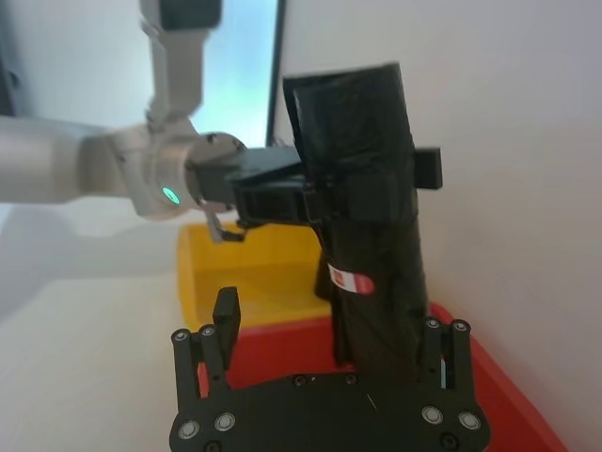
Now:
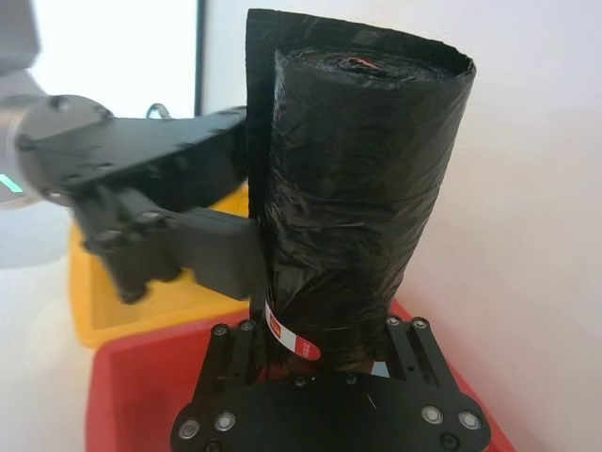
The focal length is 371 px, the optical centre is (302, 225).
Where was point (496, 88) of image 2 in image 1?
[538, 123]
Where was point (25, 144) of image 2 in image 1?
[190, 166]
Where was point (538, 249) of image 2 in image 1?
[586, 263]
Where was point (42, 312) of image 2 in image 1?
[148, 313]
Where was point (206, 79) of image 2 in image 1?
[275, 125]
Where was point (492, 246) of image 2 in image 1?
[542, 263]
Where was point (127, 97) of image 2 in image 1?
hidden
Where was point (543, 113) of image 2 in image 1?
[582, 143]
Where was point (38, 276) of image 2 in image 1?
[143, 285]
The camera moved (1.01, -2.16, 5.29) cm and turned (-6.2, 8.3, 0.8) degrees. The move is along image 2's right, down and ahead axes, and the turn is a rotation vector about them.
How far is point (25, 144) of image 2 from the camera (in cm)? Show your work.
Match in image 1: (190, 166)
Lens distortion: small
With the camera's turn undone = (190, 166) rotated by (6.2, -8.3, -0.8) degrees = (123, 121)
Parallax in x = 123 − 25 = 98 px
Pixels from centre = 123 − 302 = -179 px
Depth = (focal length × move right − pixels from centre × move ahead) / parallax = (371 × 1.01 − (-179) × 5.29) / 98 = (374.71 − (-946.91)) / 98 = 1321.62 / 98 = 13.5 cm
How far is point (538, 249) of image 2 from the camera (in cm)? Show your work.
Match in image 1: (586, 263)
Lens distortion: small
With the camera's turn undone = (586, 263) rotated by (6.2, -8.3, -0.8) degrees = (508, 218)
Parallax in y = 218 − 249 = -31 px
Pixels from centre = 218 − 225 = -7 px
Depth = (focal length × move down − pixels from centre × move ahead) / parallax = (371 × (-2.16) − (-7) × 5.29) / (-31) = (-801.36 − (-37.03)) / (-31) = -764.33 / (-31) = 24.7 cm
